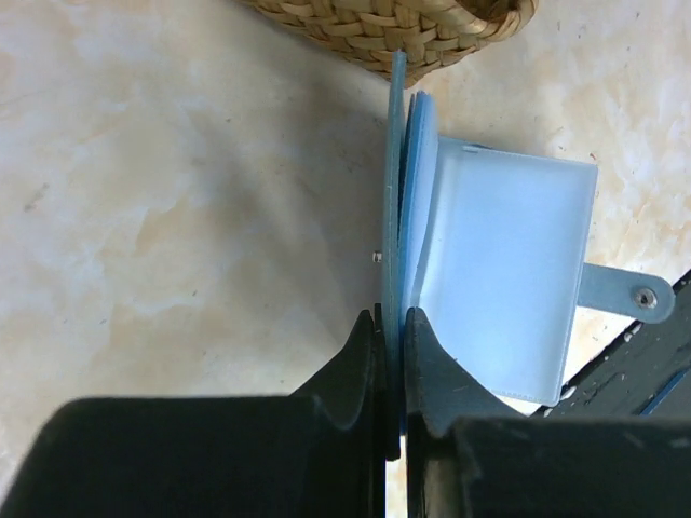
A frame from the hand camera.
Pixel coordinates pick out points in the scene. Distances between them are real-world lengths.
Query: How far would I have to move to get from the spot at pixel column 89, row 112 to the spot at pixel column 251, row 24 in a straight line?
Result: 2.2 inches
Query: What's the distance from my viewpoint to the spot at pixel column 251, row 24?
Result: 6.1 inches
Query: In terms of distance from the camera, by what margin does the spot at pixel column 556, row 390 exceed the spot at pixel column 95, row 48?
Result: 1.6 inches
